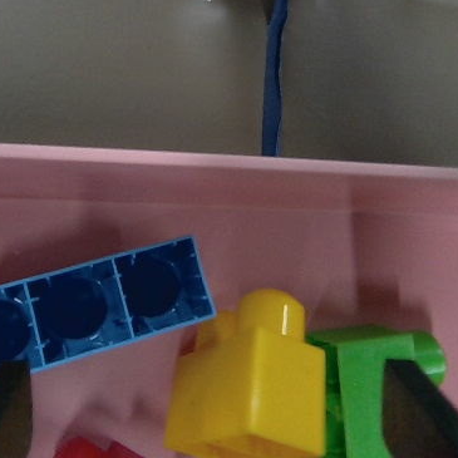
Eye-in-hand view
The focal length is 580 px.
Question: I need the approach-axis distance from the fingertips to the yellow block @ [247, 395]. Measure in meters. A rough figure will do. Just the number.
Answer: 0.05

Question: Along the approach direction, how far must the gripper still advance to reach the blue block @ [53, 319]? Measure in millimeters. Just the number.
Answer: 60

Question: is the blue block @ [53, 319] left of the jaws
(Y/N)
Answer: Y.

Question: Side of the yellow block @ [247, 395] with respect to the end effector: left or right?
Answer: right

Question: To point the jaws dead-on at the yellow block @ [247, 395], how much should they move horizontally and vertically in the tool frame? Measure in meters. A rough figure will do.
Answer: right 0.02; down 0.03

